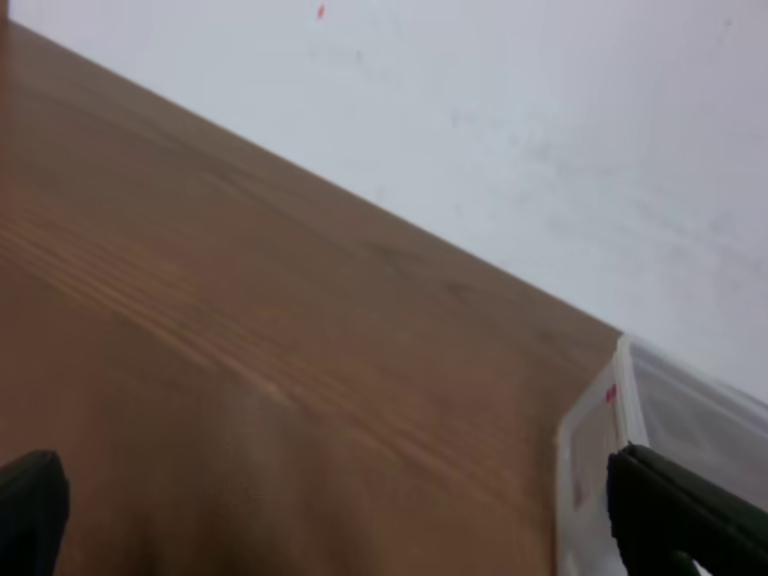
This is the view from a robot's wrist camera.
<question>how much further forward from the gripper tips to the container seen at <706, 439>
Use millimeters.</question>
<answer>Approx. 259 mm.</answer>
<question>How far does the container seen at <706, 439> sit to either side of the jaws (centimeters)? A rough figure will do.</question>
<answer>Right: 29 cm.</answer>
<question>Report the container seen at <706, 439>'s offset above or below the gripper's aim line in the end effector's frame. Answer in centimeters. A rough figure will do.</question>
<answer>Down: 23 cm.</answer>
